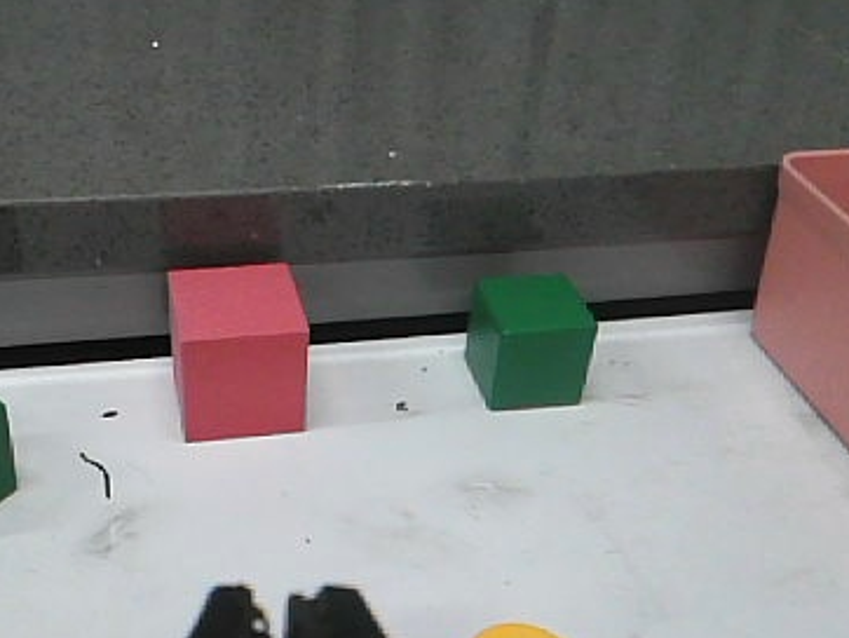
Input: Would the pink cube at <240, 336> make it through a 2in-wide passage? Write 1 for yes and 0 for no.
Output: 0
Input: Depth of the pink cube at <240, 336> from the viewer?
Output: Around 20in
